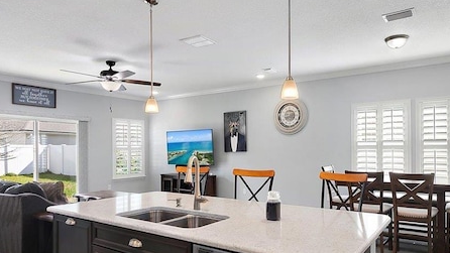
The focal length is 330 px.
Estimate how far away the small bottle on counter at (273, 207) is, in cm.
196.8
